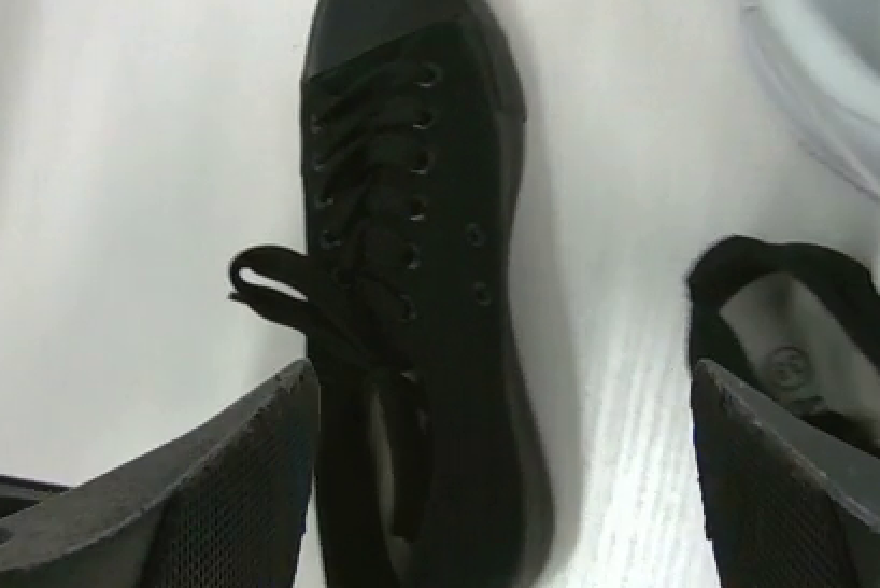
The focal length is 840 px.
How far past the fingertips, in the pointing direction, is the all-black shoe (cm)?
9.0 cm.

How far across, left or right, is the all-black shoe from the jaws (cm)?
Left: 3.0 cm.

